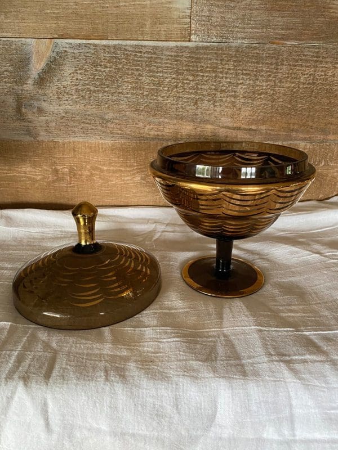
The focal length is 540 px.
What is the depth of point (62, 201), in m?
0.692
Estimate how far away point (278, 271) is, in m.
0.544
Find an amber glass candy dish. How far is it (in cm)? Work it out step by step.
Location: (229, 202)
Edge pixels: (209, 294), (244, 142)
Apparent size = √((244 - 209)² + (294 - 142)²) = 156 px
True size ≈ 13.5 cm
Distance = focal length × true size / apparent size = 540 × 13.5 / 156 = 46.7 cm
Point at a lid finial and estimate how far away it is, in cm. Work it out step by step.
Location: (85, 222)
Edge pixels: (83, 201), (87, 244)
Apparent size = √((87 - 83)² + (244 - 201)²) = 43 px
True size ≈ 4.0 cm
Distance = focal length × true size / apparent size = 540 × 4.0 / 43 = 50.2 cm
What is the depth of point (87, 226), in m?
0.495
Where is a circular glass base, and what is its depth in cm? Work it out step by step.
Location: (227, 286)
Edge pixels: (182, 274), (263, 282)
Apparent size = √((263 - 182)² + (282 - 274)²) = 81 px
True size ≈ 8.0 cm
Distance = focal length × true size / apparent size = 540 × 8.0 / 81 = 53.3 cm
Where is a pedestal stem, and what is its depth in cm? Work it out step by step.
Location: (223, 257)
Edge pixels: (222, 278), (225, 239)
Apparent size = √((225 - 222)² + (278 - 239)²) = 39 px
True size ≈ 3.9 cm
Distance = focal length × true size / apparent size = 540 × 3.9 / 39 = 54.0 cm
